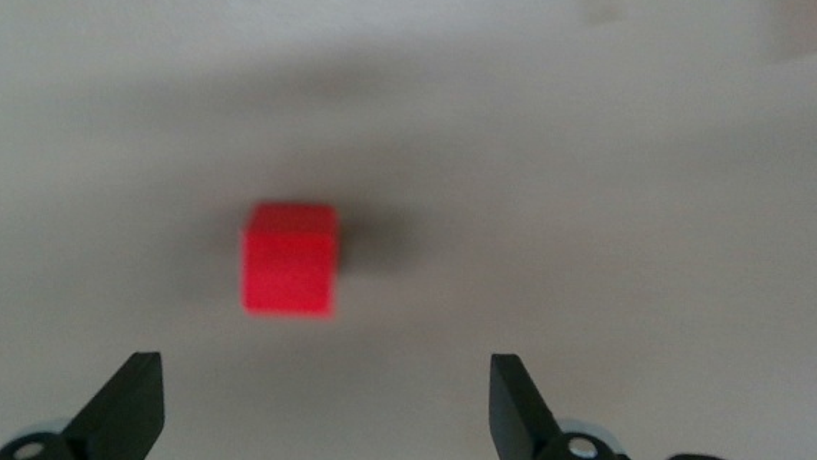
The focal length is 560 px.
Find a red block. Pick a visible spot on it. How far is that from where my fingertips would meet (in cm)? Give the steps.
Where the fingertips would meet: at (327, 366), depth ≈ 16.4 cm
Red block: at (290, 237), depth ≈ 30.6 cm
Ahead = object depth - fingertip depth = 30.6 - 16.4 = 14.2 cm
Right of the fingertips ≈ -3.0 cm
Down from the fingertips ≈ -1.8 cm
Total distance = sqrt(ahead^2 + right^2 + down^2) = sqrt(14.2^2 + (-3.0)^2 + (-1.8)^2) = 14.6 cm
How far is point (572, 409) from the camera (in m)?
0.402
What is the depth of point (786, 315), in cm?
38.9
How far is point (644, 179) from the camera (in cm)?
35.7
